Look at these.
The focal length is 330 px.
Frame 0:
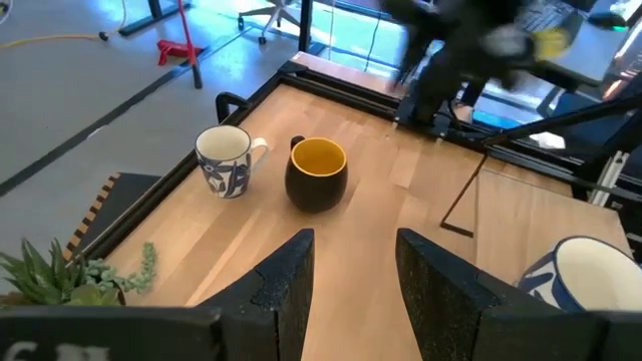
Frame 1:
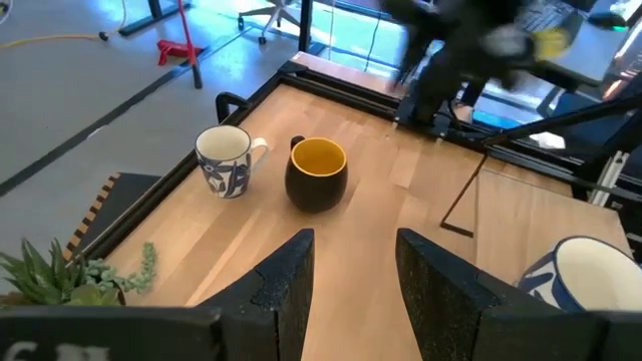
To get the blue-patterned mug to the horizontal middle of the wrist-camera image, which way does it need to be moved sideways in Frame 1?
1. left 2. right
1. left
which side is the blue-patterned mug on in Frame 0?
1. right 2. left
1. right
